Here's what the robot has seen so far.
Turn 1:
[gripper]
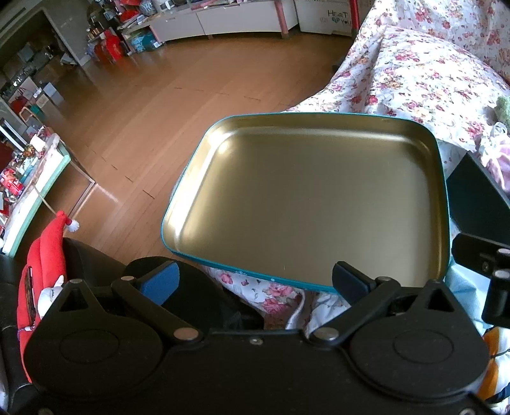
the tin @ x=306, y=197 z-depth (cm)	25.1
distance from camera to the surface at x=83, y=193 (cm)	99.1
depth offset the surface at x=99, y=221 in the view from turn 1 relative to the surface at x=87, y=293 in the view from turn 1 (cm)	80.8
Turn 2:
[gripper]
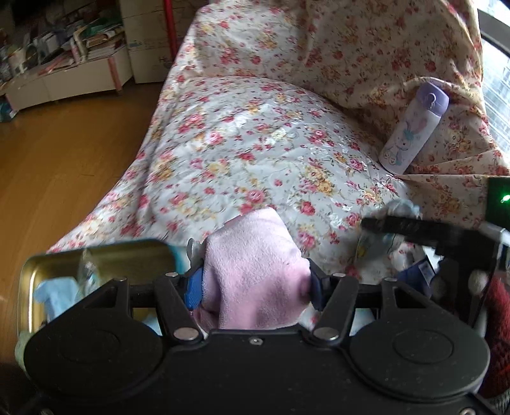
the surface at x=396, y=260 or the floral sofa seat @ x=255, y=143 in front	surface at x=396, y=260
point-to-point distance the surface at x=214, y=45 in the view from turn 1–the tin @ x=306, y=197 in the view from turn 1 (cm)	168.1
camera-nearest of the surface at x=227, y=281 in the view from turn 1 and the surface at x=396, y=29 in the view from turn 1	surface at x=227, y=281 in the view from turn 1
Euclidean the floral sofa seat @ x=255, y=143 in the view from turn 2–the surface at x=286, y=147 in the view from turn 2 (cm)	5.4
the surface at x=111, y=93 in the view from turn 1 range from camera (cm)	158.6
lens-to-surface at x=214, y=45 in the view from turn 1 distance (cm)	141.5
